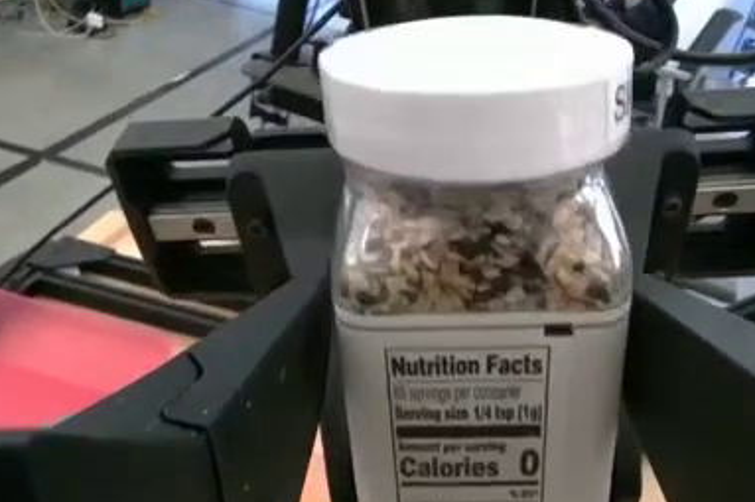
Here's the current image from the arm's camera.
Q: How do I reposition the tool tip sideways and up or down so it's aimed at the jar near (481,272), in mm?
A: Centering the claw on the jar near (481,272) means moving it 0 mm to the right and 15 mm up.
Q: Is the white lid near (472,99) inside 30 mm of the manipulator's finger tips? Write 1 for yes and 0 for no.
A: 0
